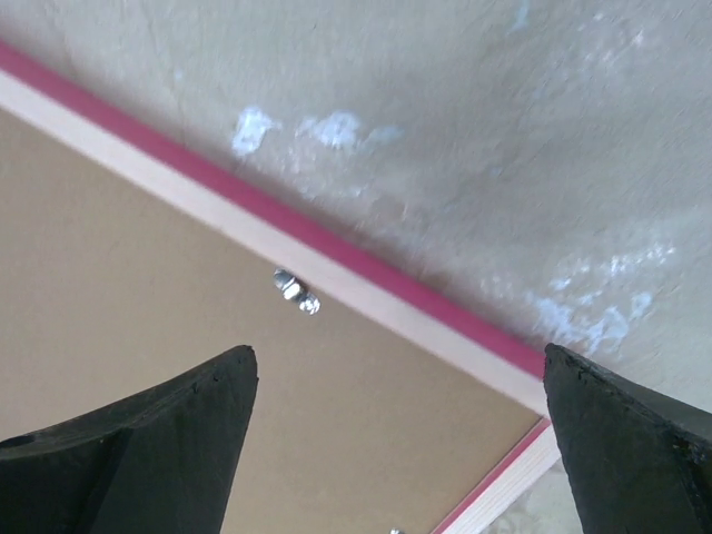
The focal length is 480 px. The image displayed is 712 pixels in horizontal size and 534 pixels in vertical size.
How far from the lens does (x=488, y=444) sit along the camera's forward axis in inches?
9.06

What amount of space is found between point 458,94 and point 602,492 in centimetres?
13.1

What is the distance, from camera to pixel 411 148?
0.18 metres

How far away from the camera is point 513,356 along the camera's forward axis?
0.666ft

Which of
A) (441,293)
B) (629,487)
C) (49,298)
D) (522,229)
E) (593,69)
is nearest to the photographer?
(629,487)

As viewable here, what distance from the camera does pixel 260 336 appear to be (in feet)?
0.78

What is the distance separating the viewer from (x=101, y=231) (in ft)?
0.77

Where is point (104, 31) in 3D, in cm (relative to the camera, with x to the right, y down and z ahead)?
(-9.6, -9.0, 19.5)

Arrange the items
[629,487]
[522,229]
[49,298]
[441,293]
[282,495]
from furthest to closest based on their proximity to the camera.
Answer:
[282,495]
[49,298]
[441,293]
[522,229]
[629,487]

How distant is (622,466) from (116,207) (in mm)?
220

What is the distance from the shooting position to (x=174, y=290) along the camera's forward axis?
0.785 feet

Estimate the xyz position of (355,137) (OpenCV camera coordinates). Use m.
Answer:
(0.000, -0.049, 0.185)

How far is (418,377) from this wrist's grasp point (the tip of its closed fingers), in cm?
8.2

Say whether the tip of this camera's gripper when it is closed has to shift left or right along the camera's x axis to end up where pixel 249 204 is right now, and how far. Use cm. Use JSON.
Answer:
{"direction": "left", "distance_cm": 5.6}

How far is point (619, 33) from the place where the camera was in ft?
0.48

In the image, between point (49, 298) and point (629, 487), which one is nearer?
point (629, 487)

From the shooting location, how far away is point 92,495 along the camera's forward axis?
0.239 ft

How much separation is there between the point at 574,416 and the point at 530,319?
8.5 centimetres

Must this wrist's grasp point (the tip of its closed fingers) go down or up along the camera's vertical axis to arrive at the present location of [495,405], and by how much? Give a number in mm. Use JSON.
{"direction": "down", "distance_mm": 37}

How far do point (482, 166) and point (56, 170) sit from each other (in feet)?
0.61

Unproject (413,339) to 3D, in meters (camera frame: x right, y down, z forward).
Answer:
(0.026, 0.033, 0.215)

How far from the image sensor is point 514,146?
17.0cm

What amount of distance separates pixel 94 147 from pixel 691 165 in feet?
0.76

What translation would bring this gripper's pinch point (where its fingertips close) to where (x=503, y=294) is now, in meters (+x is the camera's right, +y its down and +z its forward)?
(0.048, -0.017, 0.048)

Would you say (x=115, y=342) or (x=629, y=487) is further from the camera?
(x=115, y=342)

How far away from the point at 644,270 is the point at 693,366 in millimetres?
50

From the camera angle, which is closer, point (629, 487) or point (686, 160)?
point (629, 487)
